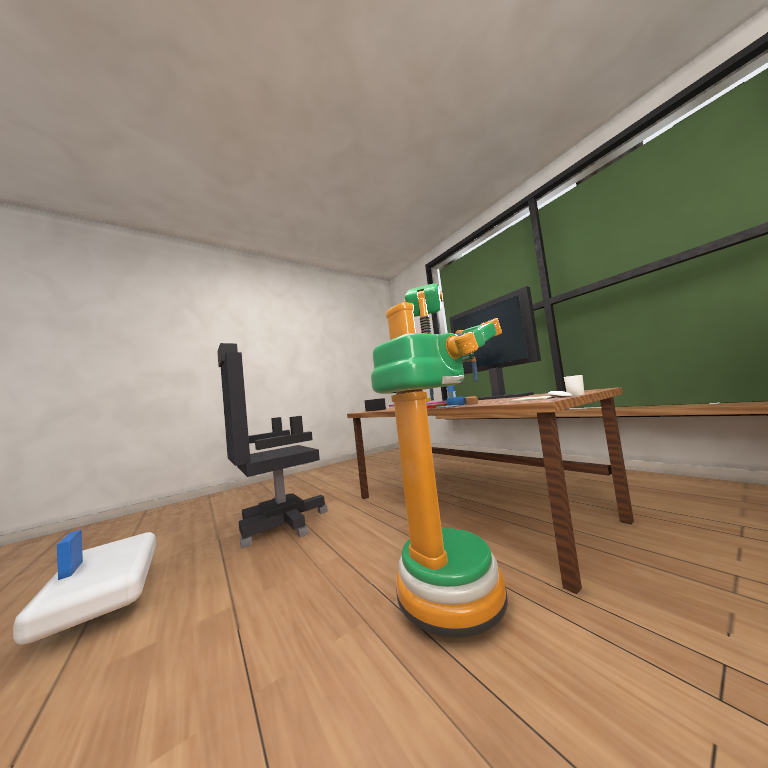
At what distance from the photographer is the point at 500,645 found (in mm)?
864

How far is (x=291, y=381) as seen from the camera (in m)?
3.731

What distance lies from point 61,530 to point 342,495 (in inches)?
97.62

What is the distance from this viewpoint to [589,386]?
264.5 cm

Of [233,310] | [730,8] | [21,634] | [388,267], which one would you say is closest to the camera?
[21,634]

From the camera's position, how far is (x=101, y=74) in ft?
5.400

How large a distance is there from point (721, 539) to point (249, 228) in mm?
4445

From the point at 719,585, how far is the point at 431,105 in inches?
123.99

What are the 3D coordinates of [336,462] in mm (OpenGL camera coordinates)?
(-689, -1139, -3927)

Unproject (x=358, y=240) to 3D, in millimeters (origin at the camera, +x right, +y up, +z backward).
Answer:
(-341, 1918, -3618)

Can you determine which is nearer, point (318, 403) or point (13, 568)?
point (13, 568)

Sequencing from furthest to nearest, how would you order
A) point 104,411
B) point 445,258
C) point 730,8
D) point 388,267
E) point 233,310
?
1. point 388,267
2. point 445,258
3. point 233,310
4. point 104,411
5. point 730,8

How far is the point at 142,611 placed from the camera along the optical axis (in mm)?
1219

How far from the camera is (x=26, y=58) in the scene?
154.0cm

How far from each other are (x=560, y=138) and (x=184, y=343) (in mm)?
4293

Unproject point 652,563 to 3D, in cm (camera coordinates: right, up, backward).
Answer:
(114.3, -76.4, -115.2)

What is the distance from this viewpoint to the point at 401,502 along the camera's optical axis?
2150 millimetres

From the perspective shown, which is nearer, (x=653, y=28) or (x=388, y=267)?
(x=653, y=28)

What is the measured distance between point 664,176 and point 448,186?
175.8cm

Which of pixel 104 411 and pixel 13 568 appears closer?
pixel 13 568

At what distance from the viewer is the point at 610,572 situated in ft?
3.700

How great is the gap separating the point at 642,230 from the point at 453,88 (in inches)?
74.84

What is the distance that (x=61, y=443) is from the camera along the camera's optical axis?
97.29 inches
